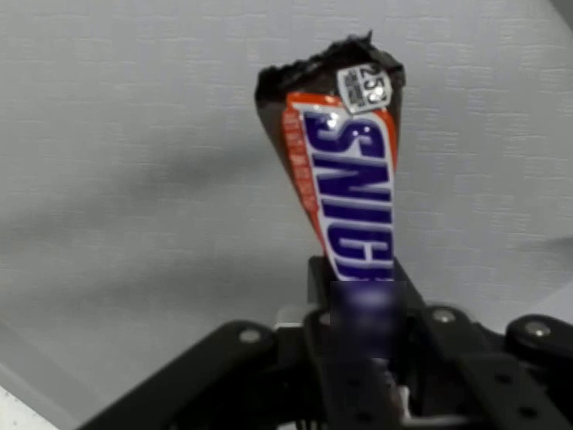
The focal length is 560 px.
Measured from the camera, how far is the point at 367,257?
0.14 meters

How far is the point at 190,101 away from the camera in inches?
8.69

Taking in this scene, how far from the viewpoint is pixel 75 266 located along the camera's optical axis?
0.26 metres

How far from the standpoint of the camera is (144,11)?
0.683 ft

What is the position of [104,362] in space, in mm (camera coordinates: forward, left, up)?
(277, 92, -74)

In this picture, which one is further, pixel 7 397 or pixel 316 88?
pixel 7 397

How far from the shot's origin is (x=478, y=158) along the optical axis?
22.5 centimetres

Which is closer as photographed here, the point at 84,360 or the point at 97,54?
the point at 97,54

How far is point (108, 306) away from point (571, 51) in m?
0.22

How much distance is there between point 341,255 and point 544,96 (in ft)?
0.39

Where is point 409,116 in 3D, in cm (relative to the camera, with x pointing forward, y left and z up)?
(21.9, -4.6, 3.8)

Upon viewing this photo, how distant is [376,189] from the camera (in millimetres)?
138

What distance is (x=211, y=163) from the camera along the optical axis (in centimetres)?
23.1

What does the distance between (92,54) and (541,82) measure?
6.60 inches

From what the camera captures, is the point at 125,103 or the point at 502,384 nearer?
the point at 502,384

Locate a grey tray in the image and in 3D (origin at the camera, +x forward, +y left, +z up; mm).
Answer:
(63, 78), at (220, 88, 54)

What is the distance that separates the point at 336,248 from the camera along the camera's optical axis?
14.4cm

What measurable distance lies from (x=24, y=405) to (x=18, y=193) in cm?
12.9
